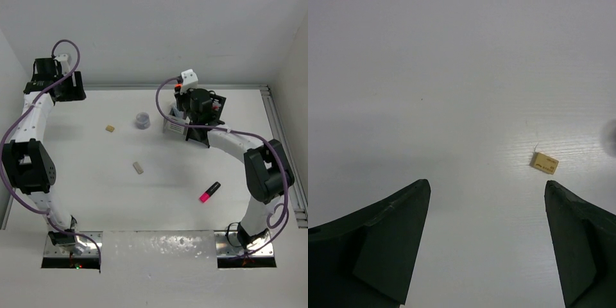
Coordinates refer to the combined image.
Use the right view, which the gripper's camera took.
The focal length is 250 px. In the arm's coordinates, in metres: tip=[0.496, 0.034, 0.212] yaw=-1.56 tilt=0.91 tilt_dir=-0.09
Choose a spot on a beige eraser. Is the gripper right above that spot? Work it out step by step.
Beige eraser: pixel (545, 164)
Going straight down, the gripper lands at: (474, 171)
Error right in the picture ~ 0.099 m
Error up in the picture ~ 0.010 m
Picture right, in the arm's axes = (cos(yaw), sin(yaw)) = (cos(-1.56), sin(-1.56)) = (0.011, -1.000)
Picture up, in the arm's axes = (-sin(yaw), cos(yaw)) = (1.000, 0.011)
Move = error right * picture right + error up * picture up = 0.099 * (0.011, -1.000) + 0.010 * (1.000, 0.011) = (0.011, -0.099) m
New position = tip + move = (0.496, 0.034) + (0.011, -0.099) = (0.507, -0.065) m
Length of the move = sqrt(0.011**2 + (-0.099)**2) = 0.100 m
Lined up (within 0.02 m)? 0.100 >= 0.02, so no
